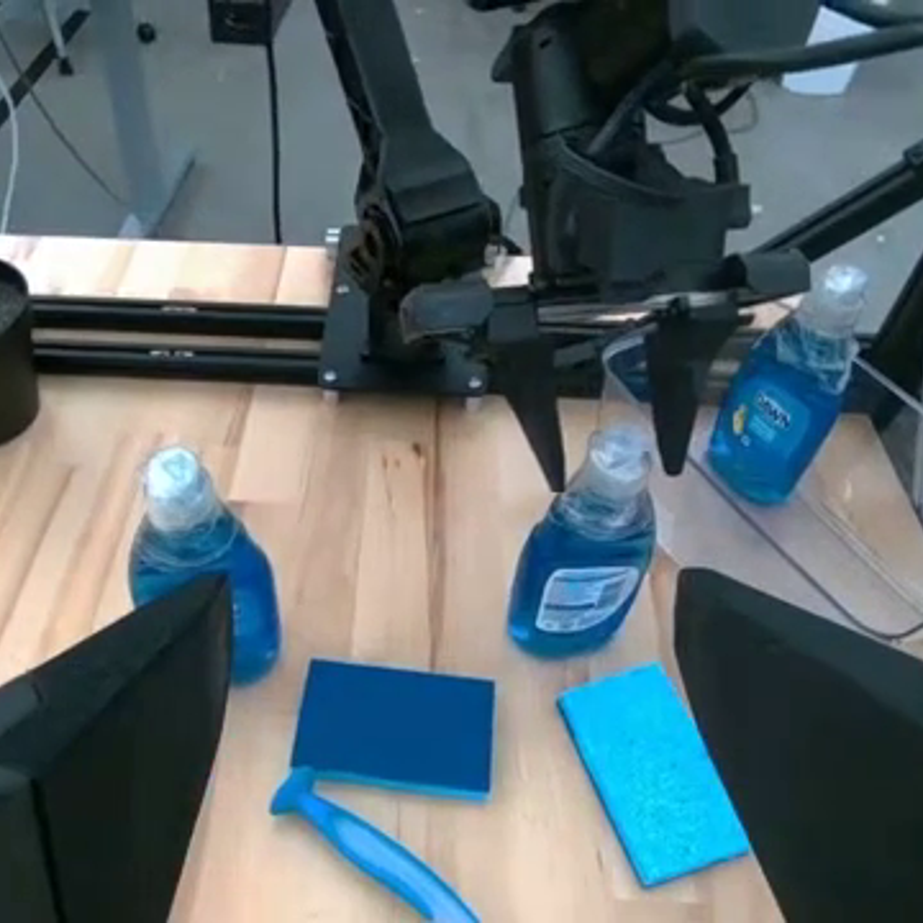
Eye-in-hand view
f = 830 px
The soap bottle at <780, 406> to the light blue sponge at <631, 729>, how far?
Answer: 0.223 metres
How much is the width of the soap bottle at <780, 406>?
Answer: 0.061 metres
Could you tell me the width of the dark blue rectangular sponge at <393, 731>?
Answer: 0.062 metres
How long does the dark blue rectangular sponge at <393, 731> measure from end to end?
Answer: 0.103 metres
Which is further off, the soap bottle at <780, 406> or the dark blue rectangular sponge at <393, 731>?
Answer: the soap bottle
